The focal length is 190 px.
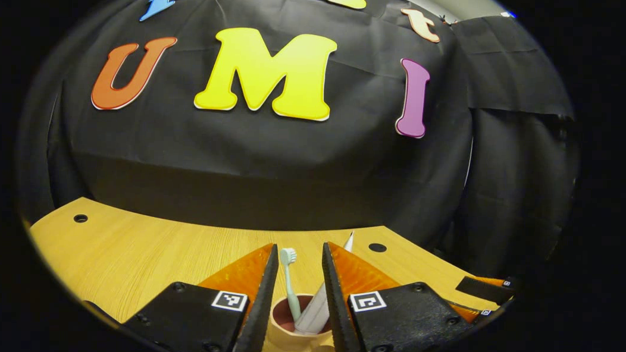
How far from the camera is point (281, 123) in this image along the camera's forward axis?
0.425 meters

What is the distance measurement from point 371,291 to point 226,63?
1.725ft

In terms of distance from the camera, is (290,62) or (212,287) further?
(290,62)

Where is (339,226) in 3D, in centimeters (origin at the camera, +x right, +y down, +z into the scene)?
(7.9, 16.8, 54.0)

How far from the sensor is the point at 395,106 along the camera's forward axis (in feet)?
1.581

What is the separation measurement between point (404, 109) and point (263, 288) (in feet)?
1.896

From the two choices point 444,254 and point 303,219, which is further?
point 444,254

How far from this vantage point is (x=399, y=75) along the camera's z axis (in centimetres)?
47.5

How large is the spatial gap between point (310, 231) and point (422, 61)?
0.765 metres

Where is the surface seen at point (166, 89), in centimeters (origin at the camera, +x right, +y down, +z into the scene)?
(-35.0, -23.6, 31.1)

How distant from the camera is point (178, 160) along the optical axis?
1.157ft

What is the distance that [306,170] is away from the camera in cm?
46.0

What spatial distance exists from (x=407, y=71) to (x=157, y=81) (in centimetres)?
72.0

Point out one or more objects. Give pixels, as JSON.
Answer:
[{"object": "pinkish cup", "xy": [287, 333]}, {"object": "white toothpaste tube", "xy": [315, 310]}, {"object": "pale green toothbrush", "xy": [288, 280]}]

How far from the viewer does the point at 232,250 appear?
0.349 meters

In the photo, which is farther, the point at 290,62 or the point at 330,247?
the point at 290,62

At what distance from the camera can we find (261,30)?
358mm

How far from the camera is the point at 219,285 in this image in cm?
7.6
